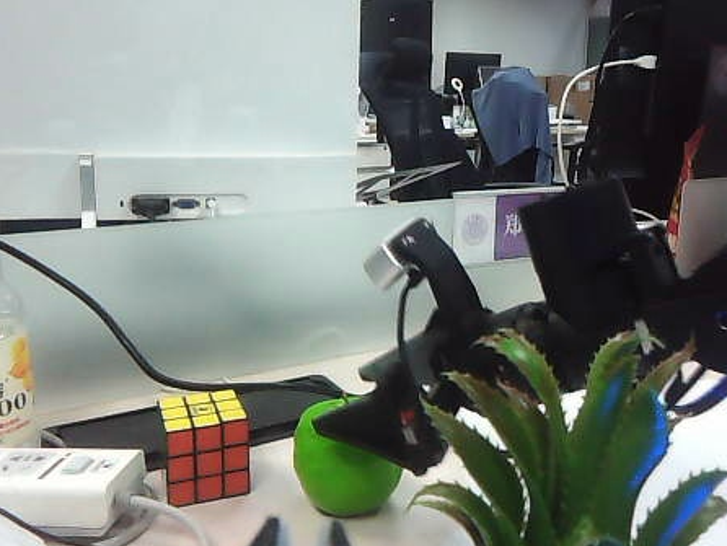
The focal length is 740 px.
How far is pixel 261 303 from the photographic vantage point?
2.512ft

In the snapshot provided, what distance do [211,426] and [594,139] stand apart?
2.935 feet

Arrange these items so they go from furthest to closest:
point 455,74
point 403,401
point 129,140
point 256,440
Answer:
point 455,74 > point 129,140 > point 256,440 > point 403,401

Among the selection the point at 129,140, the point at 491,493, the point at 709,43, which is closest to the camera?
the point at 491,493

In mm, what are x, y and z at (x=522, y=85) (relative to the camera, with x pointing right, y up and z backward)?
(738, 871, -3387)

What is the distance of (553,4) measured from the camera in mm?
5810

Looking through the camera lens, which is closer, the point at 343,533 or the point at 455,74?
the point at 343,533

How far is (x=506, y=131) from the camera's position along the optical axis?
11.219 feet

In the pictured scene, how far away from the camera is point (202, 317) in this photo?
0.741 metres

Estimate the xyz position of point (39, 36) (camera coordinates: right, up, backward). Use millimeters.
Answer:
(-340, 249, -776)

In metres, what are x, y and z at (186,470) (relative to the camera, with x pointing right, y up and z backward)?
(-0.122, -0.136, -0.522)

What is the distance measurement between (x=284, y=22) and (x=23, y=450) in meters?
0.541

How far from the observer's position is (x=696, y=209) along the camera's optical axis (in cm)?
103.4

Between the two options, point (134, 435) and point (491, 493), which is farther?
point (134, 435)

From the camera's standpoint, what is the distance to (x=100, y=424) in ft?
2.131

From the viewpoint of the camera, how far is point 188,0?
80.3 cm

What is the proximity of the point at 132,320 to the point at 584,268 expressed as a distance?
458 millimetres

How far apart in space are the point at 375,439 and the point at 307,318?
0.359m

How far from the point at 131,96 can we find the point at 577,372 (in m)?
0.603

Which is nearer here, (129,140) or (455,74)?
(129,140)

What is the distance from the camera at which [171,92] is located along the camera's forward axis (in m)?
0.826

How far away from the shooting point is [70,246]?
662 millimetres

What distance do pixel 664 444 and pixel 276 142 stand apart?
73.5 cm
